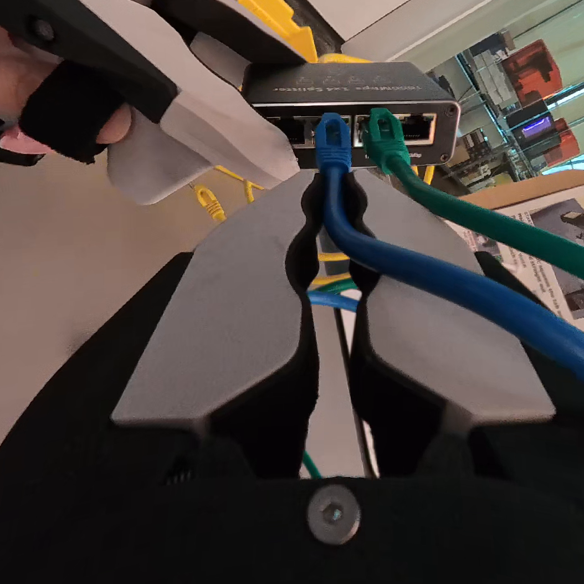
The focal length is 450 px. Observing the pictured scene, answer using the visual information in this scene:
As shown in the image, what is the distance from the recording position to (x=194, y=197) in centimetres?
42.3

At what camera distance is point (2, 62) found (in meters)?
0.145

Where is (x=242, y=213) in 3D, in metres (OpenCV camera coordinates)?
(-0.011, -0.020, 0.109)

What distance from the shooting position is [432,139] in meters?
0.157

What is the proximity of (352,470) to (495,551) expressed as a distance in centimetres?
47.3

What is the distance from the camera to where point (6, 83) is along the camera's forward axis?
145 mm

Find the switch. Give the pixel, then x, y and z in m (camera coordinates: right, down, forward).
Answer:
[355, 115], at (0.024, -0.066, 0.153)

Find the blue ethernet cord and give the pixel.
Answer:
(335, 201)

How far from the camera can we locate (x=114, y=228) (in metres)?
0.348

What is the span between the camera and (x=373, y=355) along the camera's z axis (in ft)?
0.247

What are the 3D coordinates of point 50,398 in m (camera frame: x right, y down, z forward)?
(-0.035, 0.014, 0.076)

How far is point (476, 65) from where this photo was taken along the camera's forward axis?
3168 mm

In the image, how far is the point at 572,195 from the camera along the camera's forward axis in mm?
462

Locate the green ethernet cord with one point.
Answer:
(387,141)
